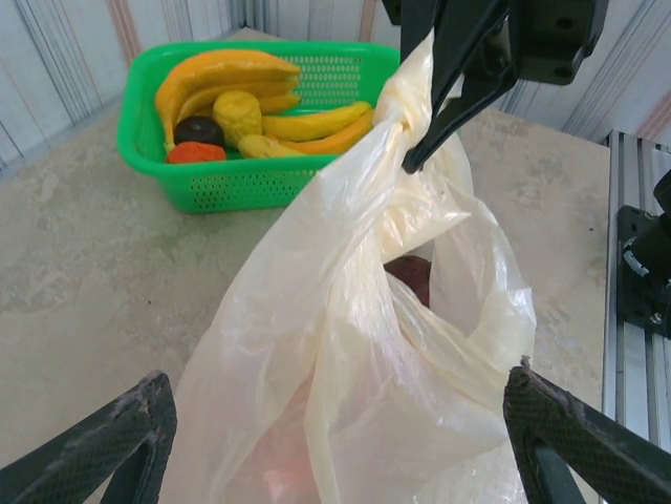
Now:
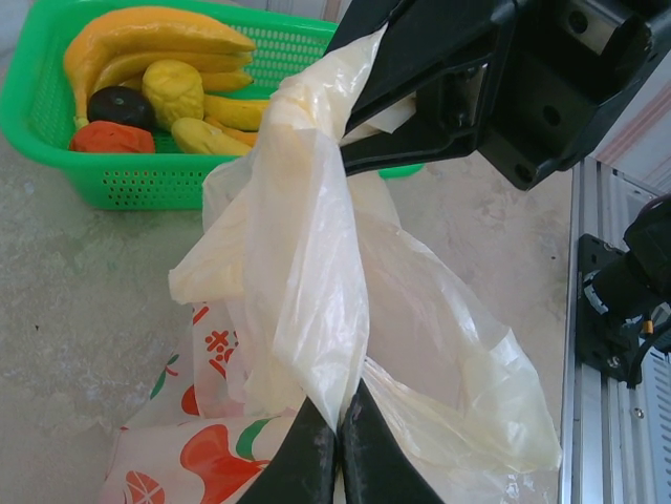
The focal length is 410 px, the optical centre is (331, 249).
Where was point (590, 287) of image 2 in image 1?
[629, 252]
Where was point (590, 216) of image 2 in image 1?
[631, 190]
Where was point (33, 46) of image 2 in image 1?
[134, 93]
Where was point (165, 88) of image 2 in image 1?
[231, 113]
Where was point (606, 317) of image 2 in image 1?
[647, 279]
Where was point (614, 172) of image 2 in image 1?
[657, 147]
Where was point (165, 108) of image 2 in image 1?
[231, 129]
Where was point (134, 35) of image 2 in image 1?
[205, 74]
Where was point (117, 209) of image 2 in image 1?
[200, 212]
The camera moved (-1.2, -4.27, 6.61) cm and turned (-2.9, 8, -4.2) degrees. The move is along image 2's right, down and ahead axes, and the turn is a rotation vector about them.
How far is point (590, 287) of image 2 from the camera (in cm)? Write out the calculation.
Match in image 1: (629, 252)
Lens distortion: small
Corrected for the turn = (629, 252) rotated by (2.9, -8, 4.2) degrees = (549, 250)
Parallax in x = 549 - 590 = -41 px
Pixels from centre = 549 - 331 = 218 px
Depth = (focal length * move right - pixels from centre * move ahead) / parallax = (410 * (-1.2) - 218 * 6.61) / (-41) = (-492 - 1440.98) / (-41) = -1932.98 / (-41) = 47.1 cm
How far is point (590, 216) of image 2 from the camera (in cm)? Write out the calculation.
Match in image 1: (631, 190)
Lens distortion: small
Corrected for the turn = (631, 190) rotated by (2.9, -8, 4.2) degrees = (556, 193)
Parallax in x = 556 - 590 = -34 px
Pixels from centre = 556 - 331 = 225 px
Depth = (focal length * move right - pixels from centre * move ahead) / parallax = (410 * (-1.2) - 225 * 6.61) / (-34) = (-492 - 1487.25) / (-34) = -1979.25 / (-34) = 58.2 cm
